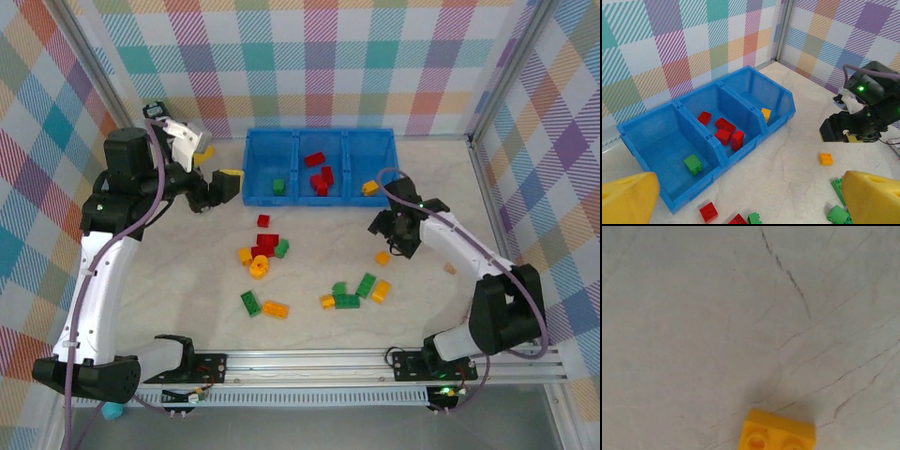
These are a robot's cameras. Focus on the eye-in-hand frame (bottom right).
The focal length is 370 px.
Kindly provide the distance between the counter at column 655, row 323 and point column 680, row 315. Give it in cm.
1.4 centimetres
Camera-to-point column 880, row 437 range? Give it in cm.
16.9 centimetres
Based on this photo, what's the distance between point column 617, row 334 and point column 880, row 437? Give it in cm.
13.5 centimetres
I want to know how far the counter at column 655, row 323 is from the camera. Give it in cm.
17.9 centimetres
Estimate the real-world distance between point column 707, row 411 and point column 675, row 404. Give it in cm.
1.7 centimetres
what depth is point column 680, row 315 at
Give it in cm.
17.7 centimetres
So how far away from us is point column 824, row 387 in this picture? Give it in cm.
17.0 centimetres
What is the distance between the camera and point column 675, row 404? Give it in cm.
18.2 centimetres
